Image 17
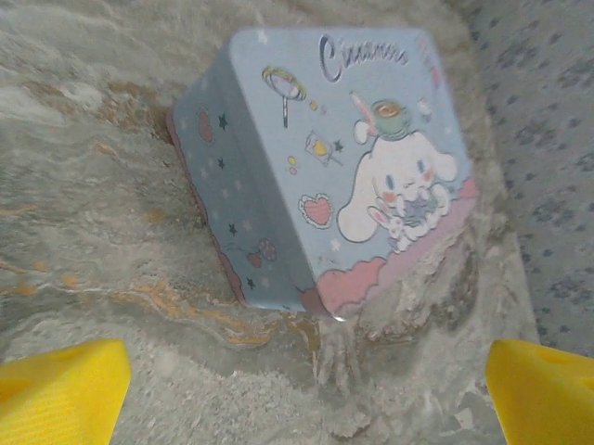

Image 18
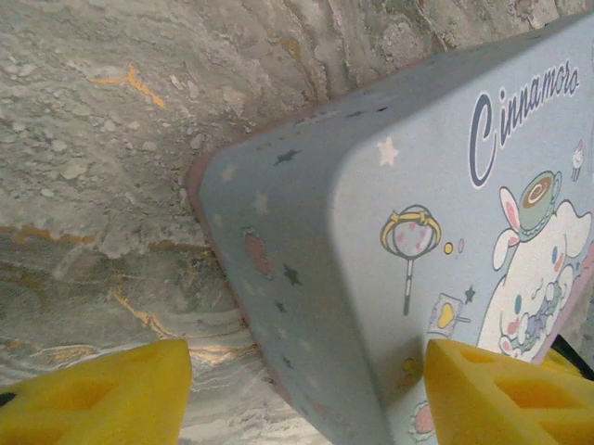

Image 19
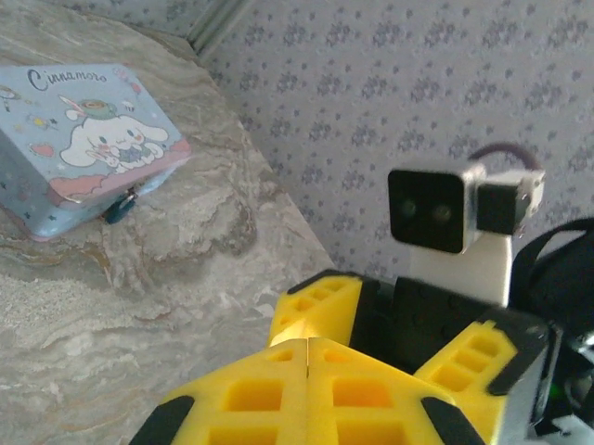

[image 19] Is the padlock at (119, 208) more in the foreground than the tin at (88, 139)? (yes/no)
no
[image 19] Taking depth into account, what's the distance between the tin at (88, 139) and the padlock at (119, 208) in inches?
Approximately 3.0 in.
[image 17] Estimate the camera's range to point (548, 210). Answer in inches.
It's 20.6 in away.
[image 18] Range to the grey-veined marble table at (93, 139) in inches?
Depth: 4.1 in.
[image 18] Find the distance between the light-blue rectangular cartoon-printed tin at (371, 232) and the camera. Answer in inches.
Close to 3.0 in.
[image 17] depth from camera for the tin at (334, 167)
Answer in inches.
6.6 in from the camera.
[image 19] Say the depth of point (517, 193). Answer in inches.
The camera is 6.2 in from point (517, 193).
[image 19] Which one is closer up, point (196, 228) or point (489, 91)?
That would be point (196, 228).
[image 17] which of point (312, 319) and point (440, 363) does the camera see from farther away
I'd go with point (440, 363).
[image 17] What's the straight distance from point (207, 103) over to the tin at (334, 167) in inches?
That's roughly 2.5 in.
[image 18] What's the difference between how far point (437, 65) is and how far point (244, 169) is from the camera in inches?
Close to 2.2 in.
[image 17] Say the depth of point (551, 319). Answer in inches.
Point (551, 319) sits about 21.4 in away.
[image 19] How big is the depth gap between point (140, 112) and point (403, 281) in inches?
Looks like 7.8 in.
